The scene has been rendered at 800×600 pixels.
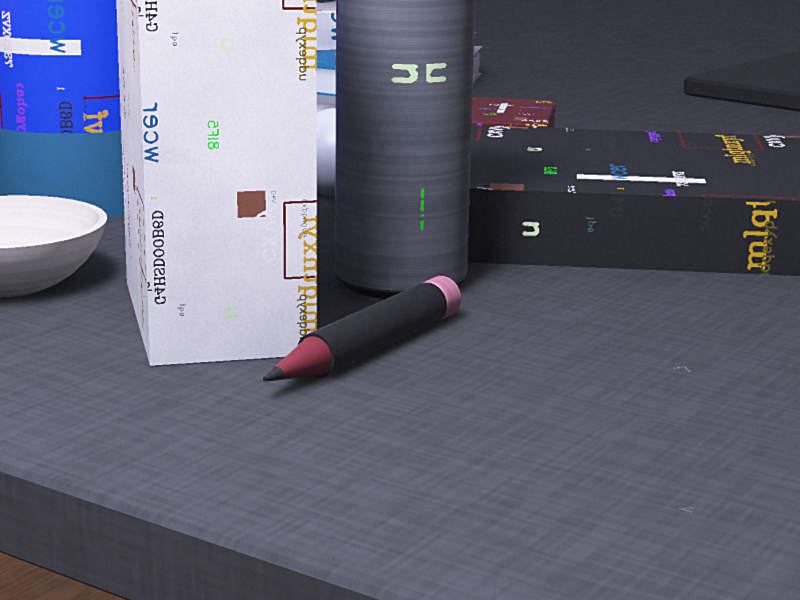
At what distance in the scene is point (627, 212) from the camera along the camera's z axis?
0.655m

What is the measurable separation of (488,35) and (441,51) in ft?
2.445

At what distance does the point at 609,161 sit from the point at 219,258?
243 millimetres

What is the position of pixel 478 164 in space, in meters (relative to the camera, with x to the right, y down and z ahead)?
(0.035, -0.060, 0.703)

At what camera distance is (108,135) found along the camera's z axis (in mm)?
718

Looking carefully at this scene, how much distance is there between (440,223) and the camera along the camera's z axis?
0.607 metres

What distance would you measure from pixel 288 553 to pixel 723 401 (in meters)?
0.176

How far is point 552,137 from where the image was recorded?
762mm

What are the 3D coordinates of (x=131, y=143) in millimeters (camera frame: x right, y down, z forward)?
(-95, -56, 563)

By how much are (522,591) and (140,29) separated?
0.225 metres

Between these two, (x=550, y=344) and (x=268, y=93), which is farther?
(x=550, y=344)

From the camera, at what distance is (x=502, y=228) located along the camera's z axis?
662 millimetres

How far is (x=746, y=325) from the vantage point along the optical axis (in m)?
0.593

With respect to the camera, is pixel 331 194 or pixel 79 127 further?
pixel 331 194

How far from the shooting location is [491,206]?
0.659 meters

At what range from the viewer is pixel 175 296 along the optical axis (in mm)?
533

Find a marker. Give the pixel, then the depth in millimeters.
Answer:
(369, 330), 543 millimeters

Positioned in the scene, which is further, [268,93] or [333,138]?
[333,138]
